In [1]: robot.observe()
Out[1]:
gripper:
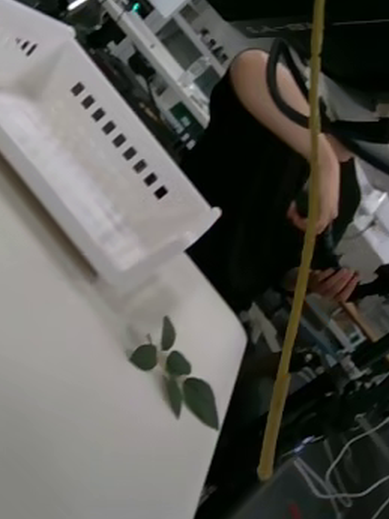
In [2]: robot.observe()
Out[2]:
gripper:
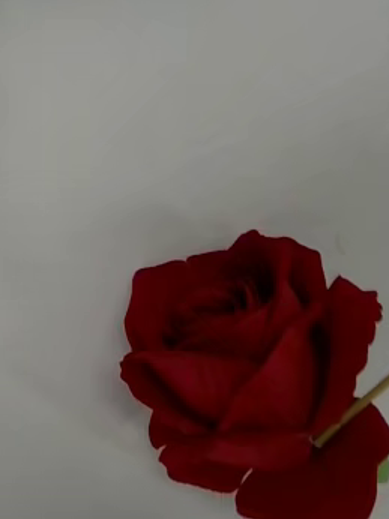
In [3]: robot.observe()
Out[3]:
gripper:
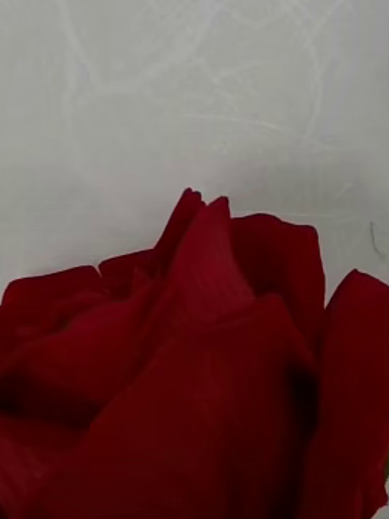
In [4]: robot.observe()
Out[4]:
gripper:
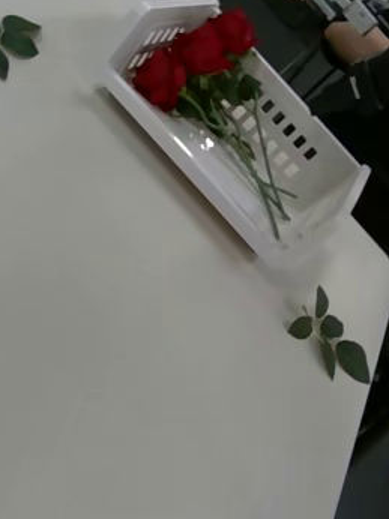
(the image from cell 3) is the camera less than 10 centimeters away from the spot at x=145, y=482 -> Yes.
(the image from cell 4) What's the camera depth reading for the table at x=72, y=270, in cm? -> About 54.1 centimeters.
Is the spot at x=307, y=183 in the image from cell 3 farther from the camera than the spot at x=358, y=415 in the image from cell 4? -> No.
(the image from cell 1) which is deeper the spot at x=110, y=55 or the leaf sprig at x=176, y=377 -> The spot at x=110, y=55.
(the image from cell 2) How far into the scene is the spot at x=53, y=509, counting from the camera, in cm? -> About 22.8 centimeters.
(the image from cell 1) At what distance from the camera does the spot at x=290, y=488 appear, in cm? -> About 275.7 centimeters.
